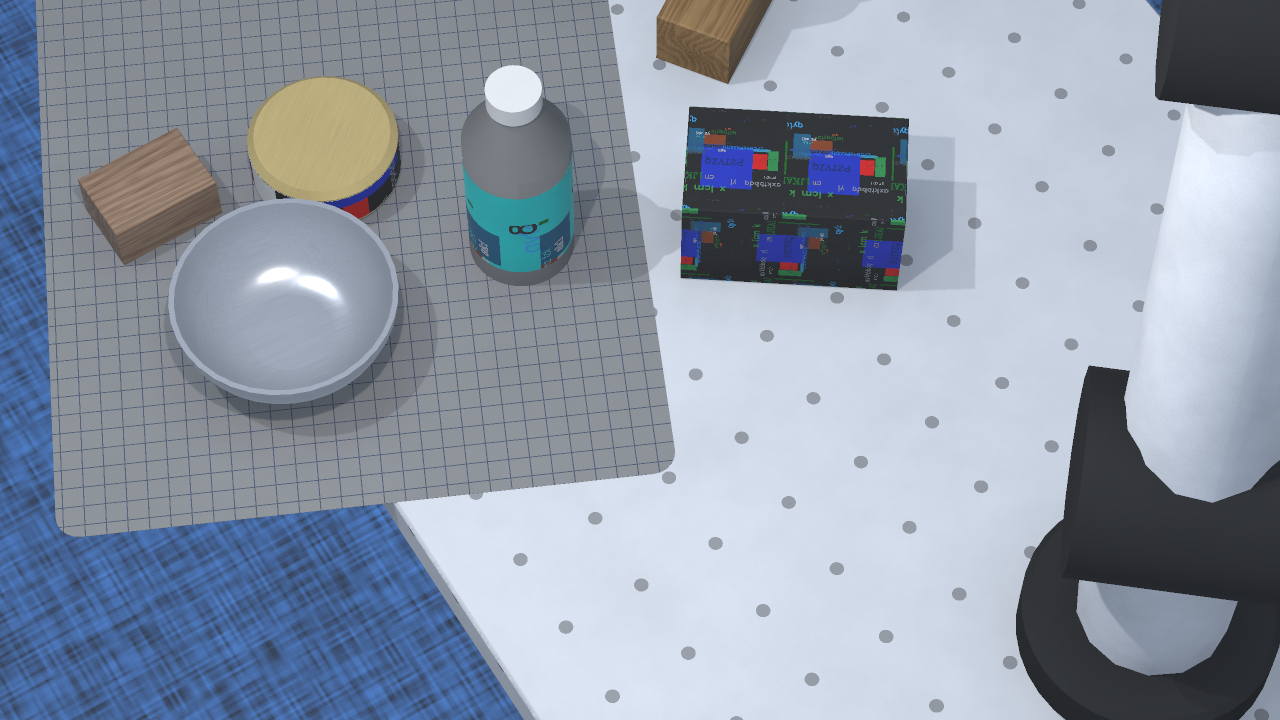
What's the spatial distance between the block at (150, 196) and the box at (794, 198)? About 0.36 metres
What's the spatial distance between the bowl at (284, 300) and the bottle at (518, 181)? About 0.17 metres
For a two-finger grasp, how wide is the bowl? About 0.12 metres
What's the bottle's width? About 0.06 metres
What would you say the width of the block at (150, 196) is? About 0.07 metres
